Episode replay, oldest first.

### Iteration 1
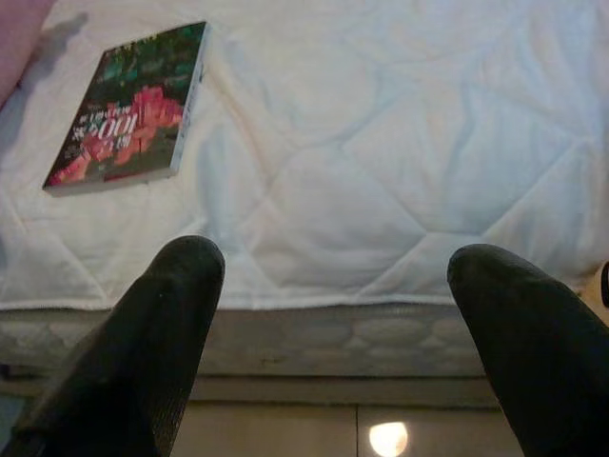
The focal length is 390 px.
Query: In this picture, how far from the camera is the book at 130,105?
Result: Maybe 39.0 cm.

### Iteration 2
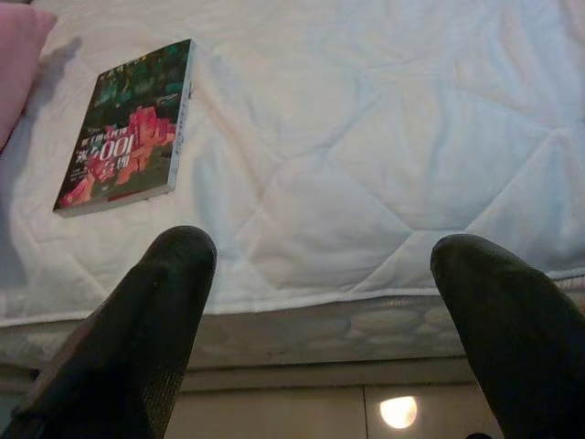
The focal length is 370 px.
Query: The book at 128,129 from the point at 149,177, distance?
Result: Roughly 8.2 cm.
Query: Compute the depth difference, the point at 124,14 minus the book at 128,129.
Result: By about 15.5 cm.
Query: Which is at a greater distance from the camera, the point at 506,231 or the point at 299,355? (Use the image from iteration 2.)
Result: The point at 299,355 is more distant.
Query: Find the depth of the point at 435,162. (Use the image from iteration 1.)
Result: 27.5 cm, roughly.
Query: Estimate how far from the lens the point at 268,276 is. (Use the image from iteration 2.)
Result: Roughly 31.6 cm from the viewpoint.
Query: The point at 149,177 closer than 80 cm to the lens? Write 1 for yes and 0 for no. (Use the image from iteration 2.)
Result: 1
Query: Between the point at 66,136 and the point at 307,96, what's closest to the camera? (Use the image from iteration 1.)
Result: The point at 307,96 is closer to the camera.
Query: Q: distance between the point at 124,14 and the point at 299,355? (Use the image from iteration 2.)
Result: Close to 55.0 cm.
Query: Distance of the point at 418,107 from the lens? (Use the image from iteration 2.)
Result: Looks like 29.1 cm.
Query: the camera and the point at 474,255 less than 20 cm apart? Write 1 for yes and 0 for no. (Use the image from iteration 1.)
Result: 1
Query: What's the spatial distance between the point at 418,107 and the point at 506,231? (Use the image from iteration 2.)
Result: They're about 11.4 cm apart.
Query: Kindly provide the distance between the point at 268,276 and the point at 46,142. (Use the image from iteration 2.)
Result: It comes to 34.2 cm.
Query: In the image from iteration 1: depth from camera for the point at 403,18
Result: The point at 403,18 sits about 34.3 cm away.
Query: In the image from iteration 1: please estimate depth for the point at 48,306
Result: 37.8 cm, roughly.
